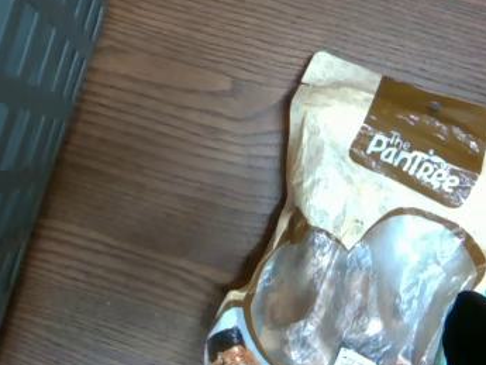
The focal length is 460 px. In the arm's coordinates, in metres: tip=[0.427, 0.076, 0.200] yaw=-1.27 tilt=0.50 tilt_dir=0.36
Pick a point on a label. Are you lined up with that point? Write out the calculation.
Label: at (423, 137)
Going straight down, the gripper lands at: (209, 221)
Offset right in the image ~ 0.122 m
Offset up in the image ~ 0.053 m
Image right, in the arm's axes = (cos(yaw), sin(yaw)) = (cos(-1.27), sin(-1.27)) = (0.296, -0.955)
Image up, in the arm's axes = (-sin(yaw), cos(yaw)) = (0.955, 0.296)
Move = offset right * image right + offset up * image up = 0.122 * (0.296, -0.955) + 0.053 * (0.955, 0.296) = (0.087, -0.101) m
Goal = tip + move = (0.427, 0.076) + (0.087, -0.101) = (0.514, -0.025) m
Distance to move = sqrt(0.087**2 + (-0.101)**2) = 0.133 m
Lined up (within 0.02 m)? 0.133 >= 0.02, so no
